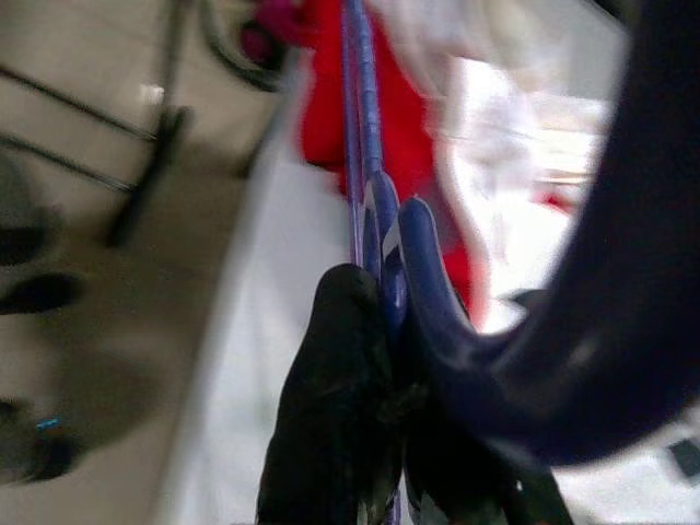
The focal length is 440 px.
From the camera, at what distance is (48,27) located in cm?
95.2

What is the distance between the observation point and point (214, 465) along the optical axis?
0.19 metres

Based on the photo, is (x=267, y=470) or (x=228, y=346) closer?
(x=267, y=470)

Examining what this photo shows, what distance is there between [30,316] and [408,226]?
92.6cm

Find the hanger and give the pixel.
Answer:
[377, 231]

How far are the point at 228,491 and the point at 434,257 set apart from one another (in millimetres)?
167

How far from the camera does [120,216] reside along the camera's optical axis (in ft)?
2.76

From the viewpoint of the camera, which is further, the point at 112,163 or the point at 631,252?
the point at 112,163

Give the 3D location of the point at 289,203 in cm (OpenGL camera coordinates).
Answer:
(-3.5, 3.0, -25.4)

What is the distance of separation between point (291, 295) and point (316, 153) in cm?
8.6

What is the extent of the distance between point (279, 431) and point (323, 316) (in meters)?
0.02

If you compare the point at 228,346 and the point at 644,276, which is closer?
the point at 644,276

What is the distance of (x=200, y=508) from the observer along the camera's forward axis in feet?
0.59

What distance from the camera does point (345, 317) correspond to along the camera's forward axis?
2.70 inches

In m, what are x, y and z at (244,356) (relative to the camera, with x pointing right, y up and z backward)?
(-0.051, -0.048, -0.213)

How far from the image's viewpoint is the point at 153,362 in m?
0.83

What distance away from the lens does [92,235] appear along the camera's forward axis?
844 mm

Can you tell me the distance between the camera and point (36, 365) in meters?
0.77
